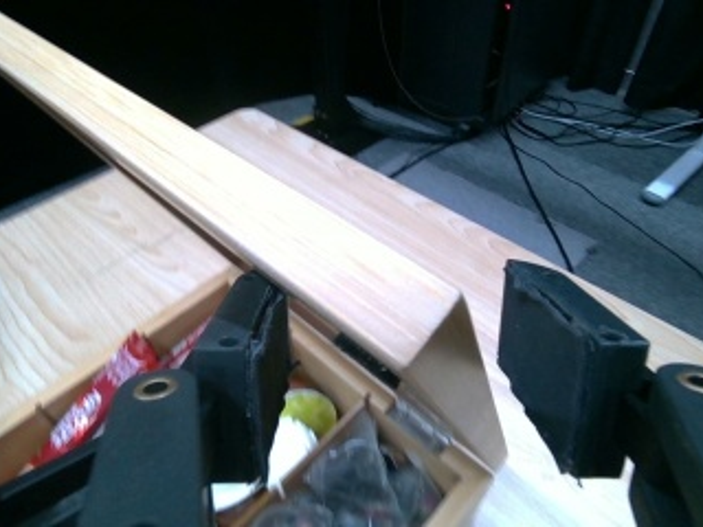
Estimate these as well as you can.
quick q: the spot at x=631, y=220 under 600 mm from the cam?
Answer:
no
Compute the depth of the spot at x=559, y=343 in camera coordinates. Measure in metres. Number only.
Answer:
0.078
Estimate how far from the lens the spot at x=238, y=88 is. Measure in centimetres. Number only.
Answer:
148.9
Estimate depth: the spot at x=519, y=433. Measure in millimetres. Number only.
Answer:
336
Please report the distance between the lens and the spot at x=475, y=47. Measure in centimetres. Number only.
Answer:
147.8
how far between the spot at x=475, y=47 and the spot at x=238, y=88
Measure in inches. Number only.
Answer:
29.5
